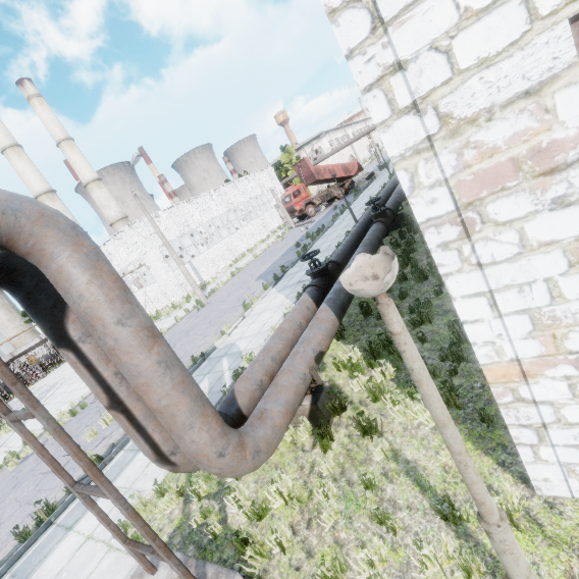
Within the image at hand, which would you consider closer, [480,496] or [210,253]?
[480,496]

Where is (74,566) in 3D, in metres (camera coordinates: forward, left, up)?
(5.94, 3.95, -5.07)

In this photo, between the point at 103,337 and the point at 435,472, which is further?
the point at 435,472

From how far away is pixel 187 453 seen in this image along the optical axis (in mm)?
3898

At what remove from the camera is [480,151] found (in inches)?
87.5

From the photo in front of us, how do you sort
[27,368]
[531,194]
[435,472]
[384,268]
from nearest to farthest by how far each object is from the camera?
[384,268]
[531,194]
[435,472]
[27,368]

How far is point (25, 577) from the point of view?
6349 mm

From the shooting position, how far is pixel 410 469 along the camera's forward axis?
4362 mm

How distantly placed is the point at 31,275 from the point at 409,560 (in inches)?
206

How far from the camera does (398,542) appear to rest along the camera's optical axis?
3675mm

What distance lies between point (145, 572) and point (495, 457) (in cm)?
467

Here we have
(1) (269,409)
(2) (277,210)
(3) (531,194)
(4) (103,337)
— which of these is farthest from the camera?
(2) (277,210)

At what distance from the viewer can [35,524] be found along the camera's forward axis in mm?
7672

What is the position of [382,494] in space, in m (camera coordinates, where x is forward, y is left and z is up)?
(4.24, -1.19, -2.64)

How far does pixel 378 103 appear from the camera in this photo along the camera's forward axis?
91.4 inches

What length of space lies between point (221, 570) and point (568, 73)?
537cm

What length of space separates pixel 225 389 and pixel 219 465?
5002mm

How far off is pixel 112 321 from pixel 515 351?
381 cm

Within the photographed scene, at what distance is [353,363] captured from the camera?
665 centimetres

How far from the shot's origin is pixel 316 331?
6507 millimetres

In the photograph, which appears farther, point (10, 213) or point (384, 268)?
point (10, 213)

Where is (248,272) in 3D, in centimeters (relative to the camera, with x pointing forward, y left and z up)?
(2504, 323, 129)

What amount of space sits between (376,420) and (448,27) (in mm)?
4719
